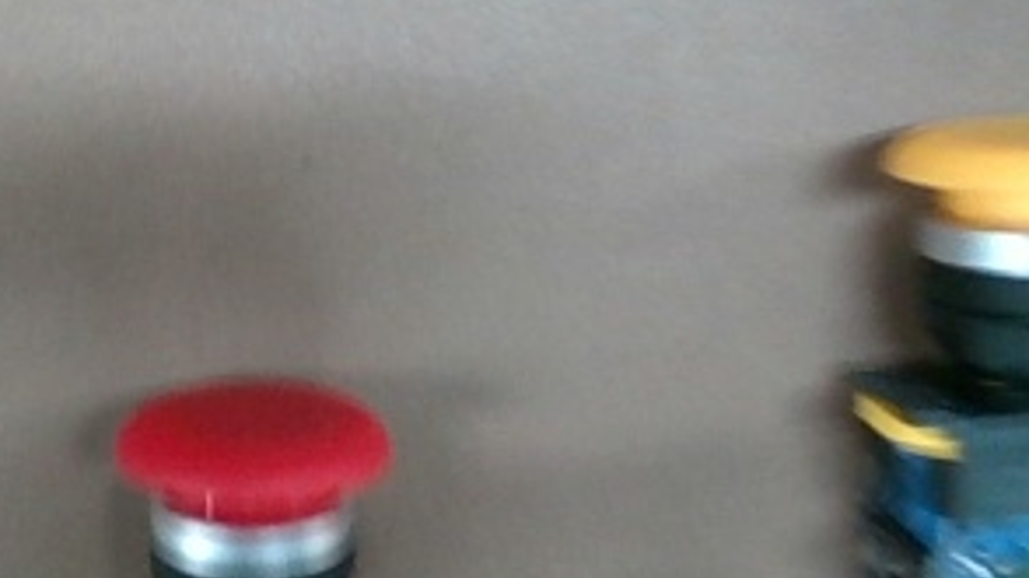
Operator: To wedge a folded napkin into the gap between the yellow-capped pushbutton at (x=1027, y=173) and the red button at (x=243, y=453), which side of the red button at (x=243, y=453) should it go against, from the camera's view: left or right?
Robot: right
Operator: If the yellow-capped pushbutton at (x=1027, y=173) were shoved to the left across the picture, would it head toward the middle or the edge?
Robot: the middle
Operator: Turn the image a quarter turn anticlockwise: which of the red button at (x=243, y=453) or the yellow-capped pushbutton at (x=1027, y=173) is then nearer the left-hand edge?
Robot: the yellow-capped pushbutton
